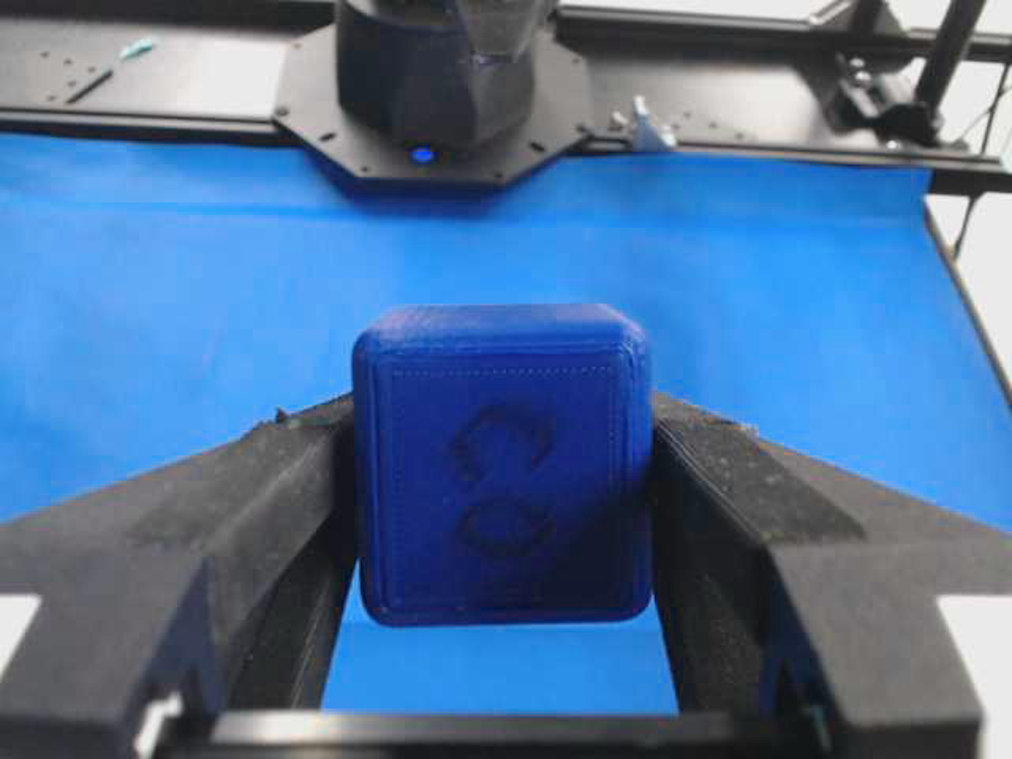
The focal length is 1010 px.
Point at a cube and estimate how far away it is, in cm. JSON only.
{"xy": [503, 462], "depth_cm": 11.8}
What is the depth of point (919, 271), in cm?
60.1
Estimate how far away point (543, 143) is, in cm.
61.6
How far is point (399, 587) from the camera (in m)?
0.124
